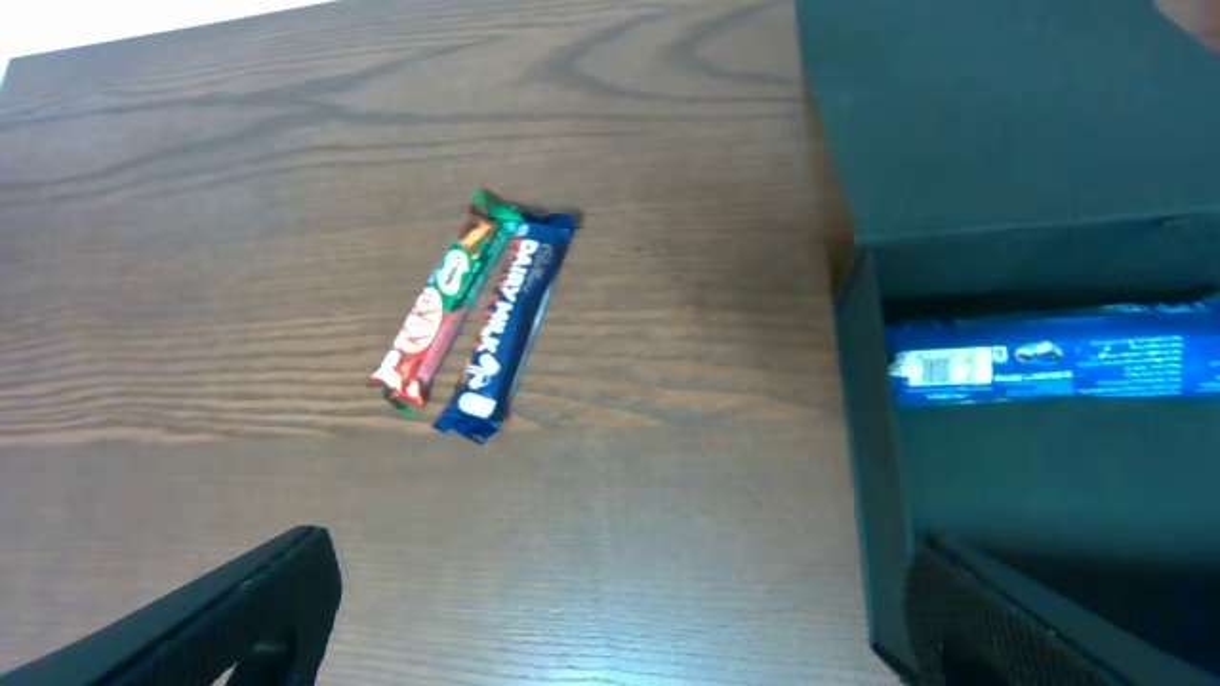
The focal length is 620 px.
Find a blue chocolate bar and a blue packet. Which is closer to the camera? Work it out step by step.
Blue chocolate bar: at (1116, 351), depth ~ 27.8 cm
Blue packet: at (471, 418), depth ~ 35.1 cm
Comparison: 27.8 < 35.1
Answer: blue chocolate bar
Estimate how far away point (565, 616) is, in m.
0.331
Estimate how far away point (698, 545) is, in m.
0.328
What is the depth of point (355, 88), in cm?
46.4
